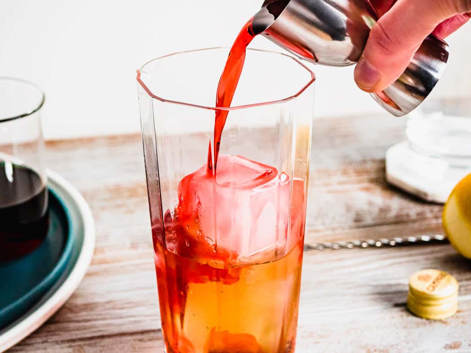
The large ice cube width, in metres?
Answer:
0.046
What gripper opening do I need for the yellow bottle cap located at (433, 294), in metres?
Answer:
0.029
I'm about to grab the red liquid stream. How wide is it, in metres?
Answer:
0.009
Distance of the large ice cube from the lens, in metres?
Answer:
0.448
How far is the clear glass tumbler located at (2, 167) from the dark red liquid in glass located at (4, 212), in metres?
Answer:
0.033
